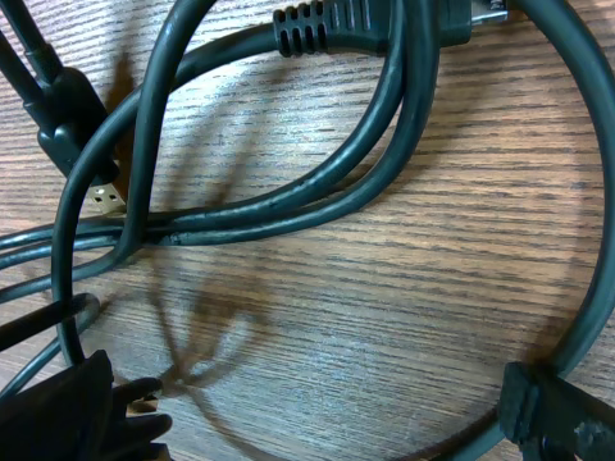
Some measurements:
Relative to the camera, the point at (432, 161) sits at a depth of four inches.
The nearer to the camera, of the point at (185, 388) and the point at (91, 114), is the point at (91, 114).
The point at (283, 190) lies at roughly four inches from the camera.
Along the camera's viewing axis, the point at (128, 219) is five inches out.
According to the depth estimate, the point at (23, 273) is seven inches from the camera.
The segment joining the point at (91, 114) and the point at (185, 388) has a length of four inches.
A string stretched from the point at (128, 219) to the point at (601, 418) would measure five inches.
